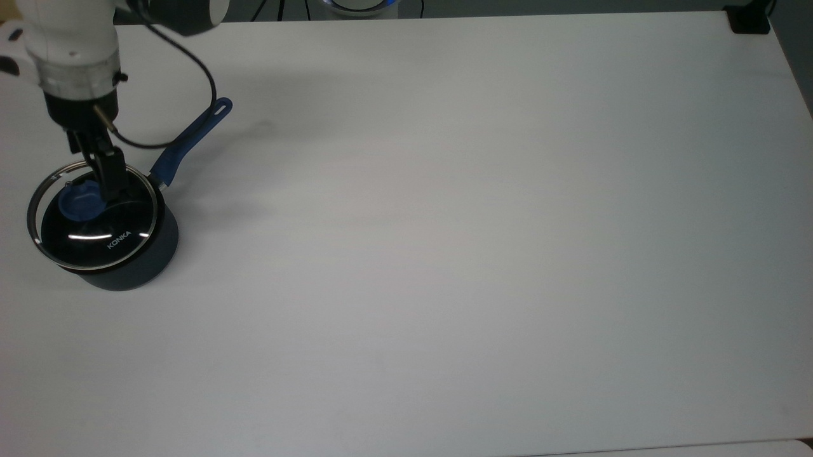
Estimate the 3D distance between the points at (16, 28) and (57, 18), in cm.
11.2
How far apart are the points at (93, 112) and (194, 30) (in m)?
0.15
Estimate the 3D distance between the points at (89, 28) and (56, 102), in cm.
11.3
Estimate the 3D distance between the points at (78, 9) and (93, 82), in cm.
8.8
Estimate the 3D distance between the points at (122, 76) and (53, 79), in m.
0.07
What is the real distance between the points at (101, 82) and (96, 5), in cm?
9.4
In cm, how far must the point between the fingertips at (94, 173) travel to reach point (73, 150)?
4.4
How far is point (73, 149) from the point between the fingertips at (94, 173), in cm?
4.4
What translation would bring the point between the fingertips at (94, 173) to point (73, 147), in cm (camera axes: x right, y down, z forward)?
-2.9, -3.5, 0.1
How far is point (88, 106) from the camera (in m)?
0.63
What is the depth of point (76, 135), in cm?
67.3
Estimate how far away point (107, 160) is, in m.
0.66
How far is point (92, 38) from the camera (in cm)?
56.5
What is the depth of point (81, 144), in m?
0.68
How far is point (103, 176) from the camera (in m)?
0.68
